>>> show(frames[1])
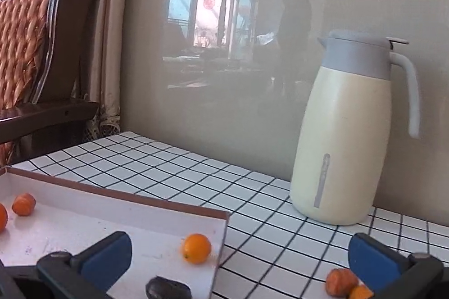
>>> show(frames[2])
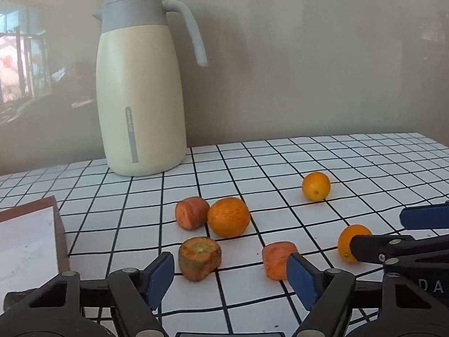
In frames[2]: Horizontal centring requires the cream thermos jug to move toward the right.
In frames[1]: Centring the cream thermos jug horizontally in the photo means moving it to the left.
